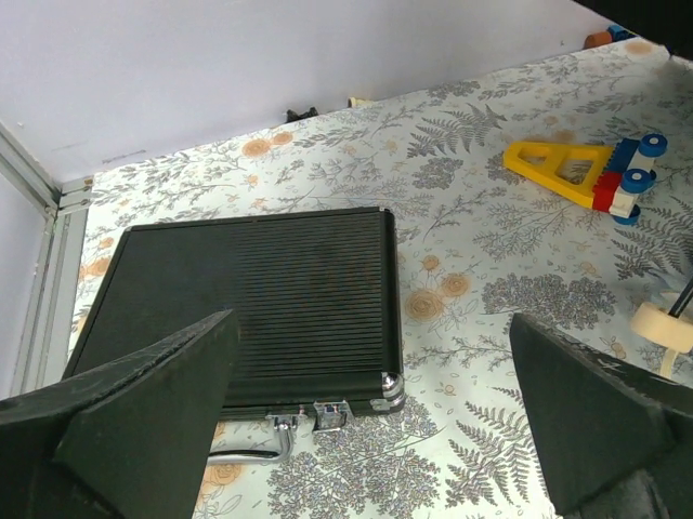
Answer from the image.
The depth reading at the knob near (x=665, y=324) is 33 cm.
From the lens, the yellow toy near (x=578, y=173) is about 55 cm away.
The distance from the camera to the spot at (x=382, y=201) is 58 cm.
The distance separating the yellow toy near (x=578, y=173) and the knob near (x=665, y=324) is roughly 28 cm.
